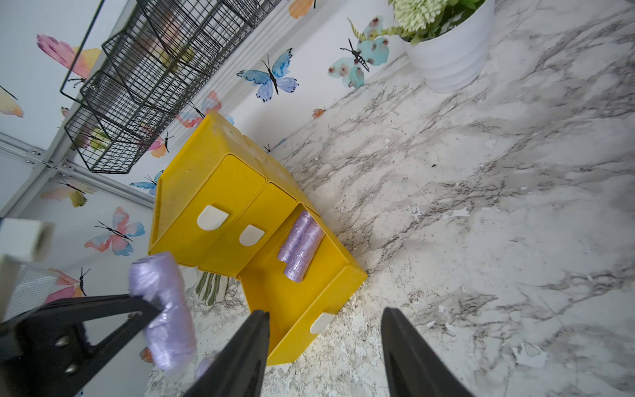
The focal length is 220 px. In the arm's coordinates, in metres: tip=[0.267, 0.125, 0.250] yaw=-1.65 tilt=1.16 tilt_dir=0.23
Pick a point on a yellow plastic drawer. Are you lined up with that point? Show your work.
Yellow plastic drawer: pixel (228, 257)
Spot straight below the gripper: (441, 348)
Offset right in the image ≈ -0.282 m
Offset up in the image ≈ 0.124 m
Image right, in the arm's axes = (cos(yaw), sin(yaw)) = (cos(-1.65), sin(-1.65)) = (-0.079, -0.997)
Image up, in the arm's axes = (-sin(yaw), cos(yaw)) = (0.997, -0.079)
Move = offset right * image right + offset up * image up = -0.282 * (-0.079, -0.997) + 0.124 * (0.997, -0.079) = (0.146, 0.271) m
Target = tip + move = (0.267, 0.125) + (0.146, 0.271) = (0.413, 0.396) m
Distance to move = sqrt(0.146^2 + 0.271^2) = 0.308 m
Lined up (within 0.02 m)? 0.308 >= 0.02, so no
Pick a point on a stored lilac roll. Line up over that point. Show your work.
Stored lilac roll: pixel (301, 259)
Spot straight below the gripper: (441, 348)
Offset right in the image ≈ -0.189 m
Offset up in the image ≈ 0.125 m
Image right, in the arm's axes = (cos(yaw), sin(yaw)) = (cos(-1.65), sin(-1.65)) = (-0.079, -0.997)
Image up, in the arm's axes = (-sin(yaw), cos(yaw)) = (0.997, -0.079)
Move = offset right * image right + offset up * image up = -0.189 * (-0.079, -0.997) + 0.125 * (0.997, -0.079) = (0.140, 0.179) m
Target = tip + move = (0.267, 0.125) + (0.140, 0.179) = (0.407, 0.304) m
Distance to move = sqrt(0.140^2 + 0.179^2) = 0.227 m
Lined up to begin with (within 0.02 m)? 0.227 >= 0.02, so no
